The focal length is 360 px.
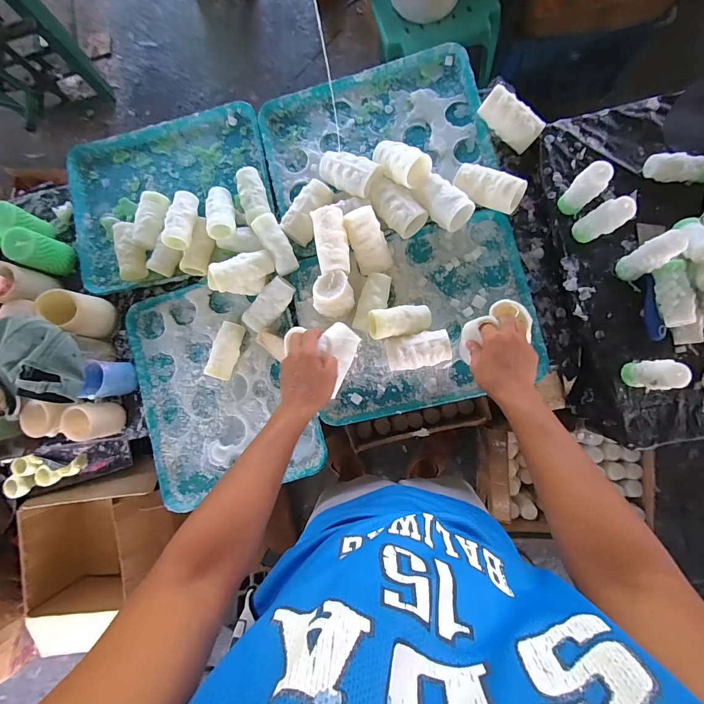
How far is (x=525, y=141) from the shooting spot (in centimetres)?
66.4

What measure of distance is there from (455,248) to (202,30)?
1787 mm

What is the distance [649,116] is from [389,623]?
874mm

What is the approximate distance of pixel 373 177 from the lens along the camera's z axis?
26.58 inches

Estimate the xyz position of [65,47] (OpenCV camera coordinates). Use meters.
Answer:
(-1.117, -1.189, 1.389)

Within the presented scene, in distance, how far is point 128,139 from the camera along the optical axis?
780mm

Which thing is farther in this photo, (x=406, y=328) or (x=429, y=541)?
(x=406, y=328)

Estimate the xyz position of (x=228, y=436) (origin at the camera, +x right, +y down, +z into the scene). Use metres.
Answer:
(-0.249, 0.170, 0.719)

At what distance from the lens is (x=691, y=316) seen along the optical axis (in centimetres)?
54.9

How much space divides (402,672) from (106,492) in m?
1.366

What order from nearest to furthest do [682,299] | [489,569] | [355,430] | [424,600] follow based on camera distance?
[424,600]
[489,569]
[682,299]
[355,430]

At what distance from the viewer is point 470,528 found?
431 millimetres

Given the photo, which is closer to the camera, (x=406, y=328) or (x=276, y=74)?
(x=406, y=328)

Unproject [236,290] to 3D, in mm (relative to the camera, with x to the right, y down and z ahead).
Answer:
(-222, -119, 686)

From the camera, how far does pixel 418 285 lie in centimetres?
69.6

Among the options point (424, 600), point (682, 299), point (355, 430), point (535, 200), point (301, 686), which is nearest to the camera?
point (301, 686)

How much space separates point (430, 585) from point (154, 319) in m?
0.714

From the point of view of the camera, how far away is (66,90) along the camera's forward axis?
158.4 centimetres

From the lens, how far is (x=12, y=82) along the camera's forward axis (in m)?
1.459

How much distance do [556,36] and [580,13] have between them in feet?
0.230

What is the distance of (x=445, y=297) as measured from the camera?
69.3 centimetres

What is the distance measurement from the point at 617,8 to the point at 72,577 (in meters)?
2.555

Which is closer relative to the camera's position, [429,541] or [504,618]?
[504,618]
